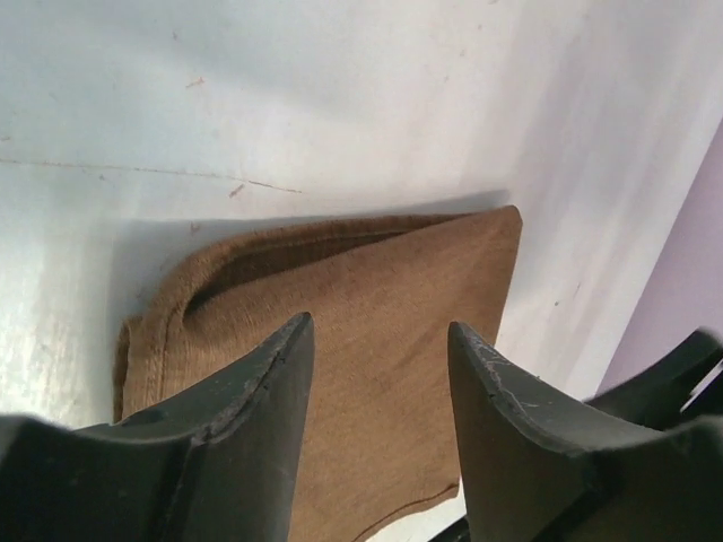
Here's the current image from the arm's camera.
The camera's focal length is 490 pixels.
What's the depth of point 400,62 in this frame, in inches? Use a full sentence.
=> Relative to the camera, point 400,62 sits at a depth of 7.8in.
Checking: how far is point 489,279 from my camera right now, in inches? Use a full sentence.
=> From the viewpoint of this photo, point 489,279 is 12.0in away.
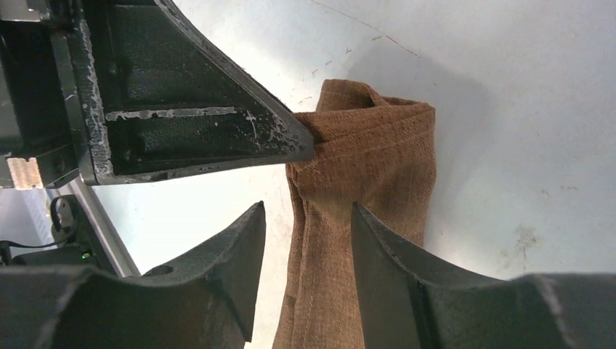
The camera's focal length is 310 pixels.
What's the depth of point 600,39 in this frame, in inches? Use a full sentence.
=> Relative to the camera, point 600,39 sits at a depth of 5.4in.
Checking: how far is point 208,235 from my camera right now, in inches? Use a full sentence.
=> From the viewpoint of this photo, point 208,235 is 10.6in away.
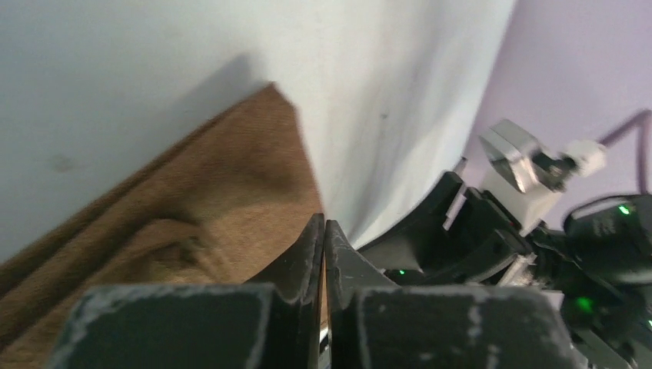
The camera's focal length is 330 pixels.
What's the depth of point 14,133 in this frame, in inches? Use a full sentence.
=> Relative to the camera, point 14,133 sits at a depth of 3.0in.
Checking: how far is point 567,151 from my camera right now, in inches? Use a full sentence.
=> From the viewpoint of this photo, point 567,151 is 8.9in away.
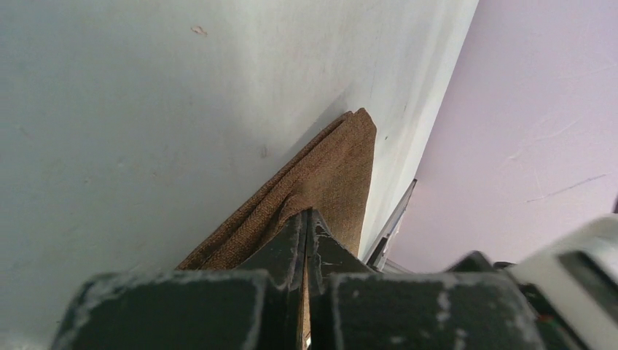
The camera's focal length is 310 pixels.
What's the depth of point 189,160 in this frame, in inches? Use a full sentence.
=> Relative to the camera, point 189,160 sits at a depth of 3.4in.
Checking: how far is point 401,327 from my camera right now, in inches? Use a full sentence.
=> From the viewpoint of this photo, point 401,327 is 1.2in away.
